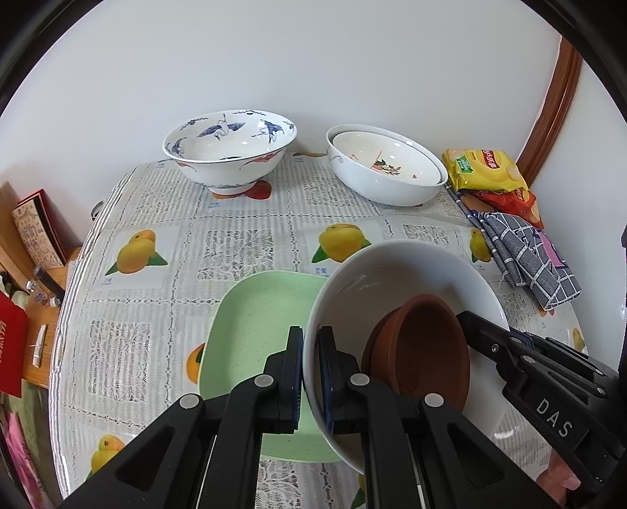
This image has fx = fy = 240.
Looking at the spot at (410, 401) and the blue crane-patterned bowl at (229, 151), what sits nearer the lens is the spot at (410, 401).
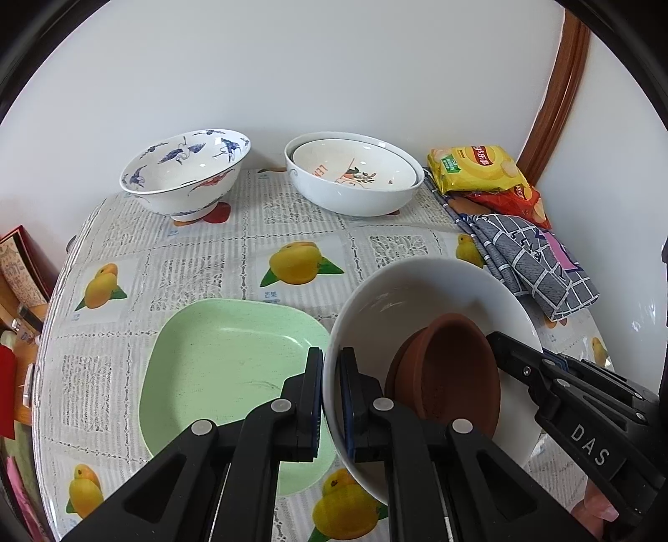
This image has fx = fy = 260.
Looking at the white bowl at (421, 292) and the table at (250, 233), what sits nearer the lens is the white bowl.
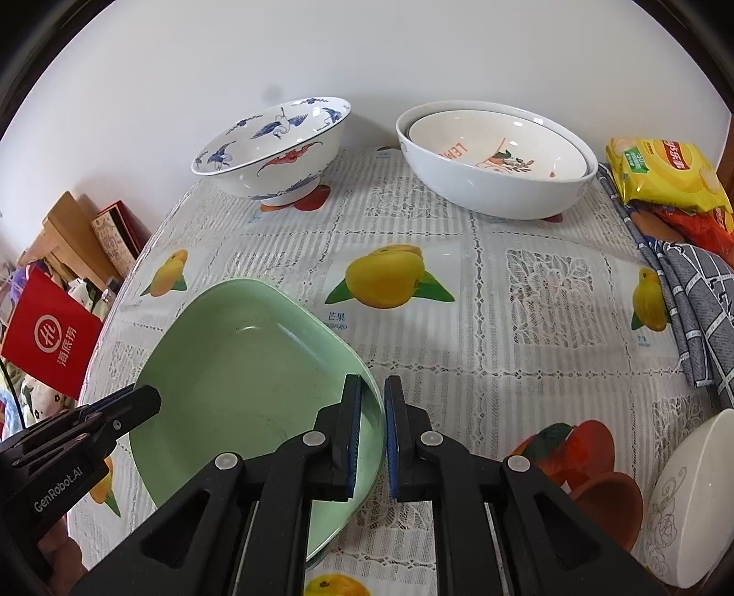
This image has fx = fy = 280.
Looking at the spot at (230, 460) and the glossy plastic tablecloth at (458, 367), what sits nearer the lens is the spot at (230, 460).
